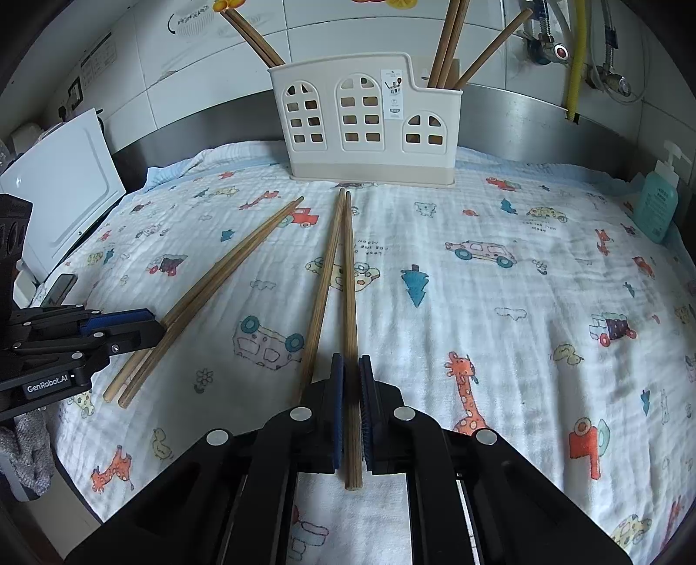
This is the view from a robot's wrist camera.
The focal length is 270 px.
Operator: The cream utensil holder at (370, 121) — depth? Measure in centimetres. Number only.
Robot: 21.9
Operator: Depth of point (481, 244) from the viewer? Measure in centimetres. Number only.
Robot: 18.7
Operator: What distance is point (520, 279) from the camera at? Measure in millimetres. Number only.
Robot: 159
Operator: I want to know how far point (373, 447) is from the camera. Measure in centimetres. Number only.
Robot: 6.6
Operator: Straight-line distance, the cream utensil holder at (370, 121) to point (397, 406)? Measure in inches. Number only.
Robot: 9.7
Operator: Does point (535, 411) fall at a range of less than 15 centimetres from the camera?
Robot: Yes.
